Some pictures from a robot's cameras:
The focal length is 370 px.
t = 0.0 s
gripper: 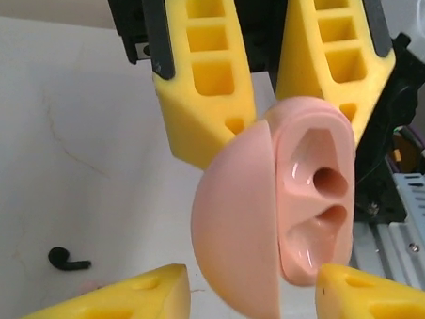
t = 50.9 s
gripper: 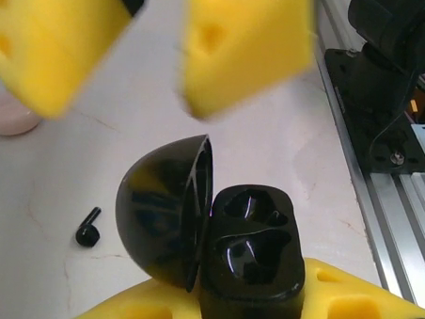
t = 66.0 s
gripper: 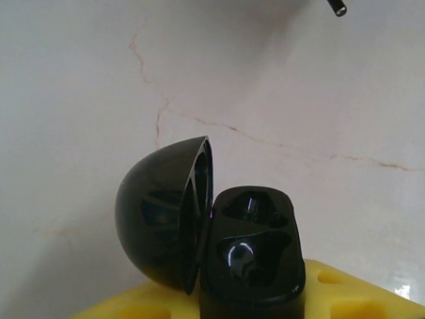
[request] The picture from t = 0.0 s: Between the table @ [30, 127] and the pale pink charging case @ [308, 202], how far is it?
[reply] 408 mm
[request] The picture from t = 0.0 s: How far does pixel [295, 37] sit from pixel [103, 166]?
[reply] 310 mm
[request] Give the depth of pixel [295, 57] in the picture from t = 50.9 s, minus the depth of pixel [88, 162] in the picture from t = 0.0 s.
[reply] -303 mm
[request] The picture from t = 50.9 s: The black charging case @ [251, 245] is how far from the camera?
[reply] 80 mm
